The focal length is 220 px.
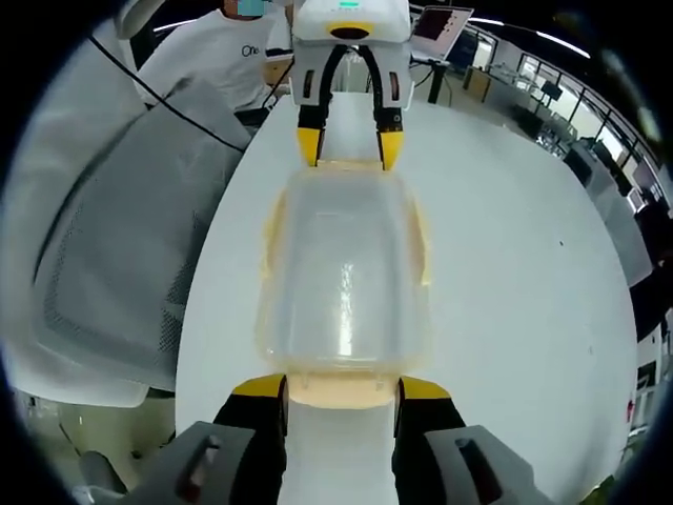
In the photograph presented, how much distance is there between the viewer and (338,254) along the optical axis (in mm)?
228

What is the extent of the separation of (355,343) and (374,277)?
6.8cm

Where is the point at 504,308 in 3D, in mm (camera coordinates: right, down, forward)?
(196, 46, 205)

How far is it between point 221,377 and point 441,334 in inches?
8.53

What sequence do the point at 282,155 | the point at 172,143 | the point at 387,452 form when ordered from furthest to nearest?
the point at 282,155 > the point at 172,143 > the point at 387,452

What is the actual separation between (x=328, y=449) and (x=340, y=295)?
0.482 feet

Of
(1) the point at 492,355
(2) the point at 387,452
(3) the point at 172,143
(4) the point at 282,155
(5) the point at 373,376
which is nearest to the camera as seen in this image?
(5) the point at 373,376

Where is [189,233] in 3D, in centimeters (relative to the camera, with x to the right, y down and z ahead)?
(-20.2, -5.0, 25.1)

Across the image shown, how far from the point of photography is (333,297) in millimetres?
207

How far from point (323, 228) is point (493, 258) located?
220 mm

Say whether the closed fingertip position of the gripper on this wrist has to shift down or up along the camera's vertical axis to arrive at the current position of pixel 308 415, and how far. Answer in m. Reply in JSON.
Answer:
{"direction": "down", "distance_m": 0.071}

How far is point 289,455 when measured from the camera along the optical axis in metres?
0.142

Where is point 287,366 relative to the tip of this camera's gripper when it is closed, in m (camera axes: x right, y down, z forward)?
(-0.056, 0.031, 0.052)

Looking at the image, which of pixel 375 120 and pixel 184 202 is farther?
pixel 184 202

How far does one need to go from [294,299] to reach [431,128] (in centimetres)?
45.3

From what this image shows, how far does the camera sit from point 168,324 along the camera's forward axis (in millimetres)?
194

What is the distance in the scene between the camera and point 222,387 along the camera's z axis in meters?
0.167

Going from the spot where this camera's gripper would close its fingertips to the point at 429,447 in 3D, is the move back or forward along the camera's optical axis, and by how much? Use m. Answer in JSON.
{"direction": "back", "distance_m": 0.083}

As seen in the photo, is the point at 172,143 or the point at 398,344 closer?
the point at 398,344

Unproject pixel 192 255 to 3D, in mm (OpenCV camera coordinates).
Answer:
(-195, -19, 252)

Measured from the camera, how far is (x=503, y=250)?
241 millimetres

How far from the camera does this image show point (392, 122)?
0.511 feet

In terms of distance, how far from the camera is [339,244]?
233 millimetres

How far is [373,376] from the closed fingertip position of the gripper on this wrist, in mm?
18

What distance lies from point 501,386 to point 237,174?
45.0 cm

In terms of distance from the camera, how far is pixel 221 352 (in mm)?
182

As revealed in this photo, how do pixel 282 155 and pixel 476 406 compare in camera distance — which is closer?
pixel 476 406
